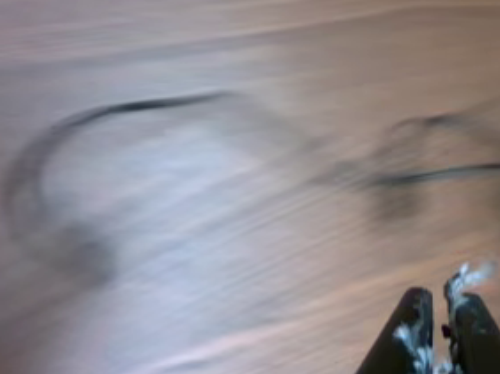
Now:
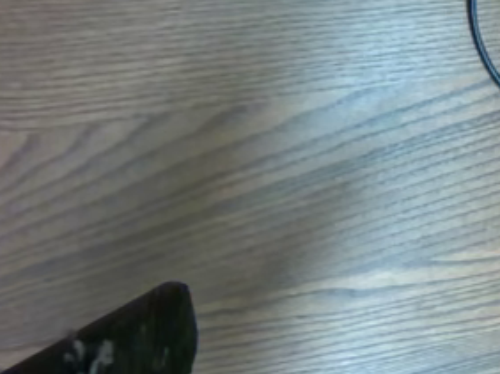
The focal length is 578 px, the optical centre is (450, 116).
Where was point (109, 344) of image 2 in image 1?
on the gripper
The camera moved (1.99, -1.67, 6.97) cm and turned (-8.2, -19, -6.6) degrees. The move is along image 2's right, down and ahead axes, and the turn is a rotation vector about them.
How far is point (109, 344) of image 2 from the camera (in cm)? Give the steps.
Same point in image 1: it moves with the camera, so can't triangulate
Depth ≈ 7.2 cm
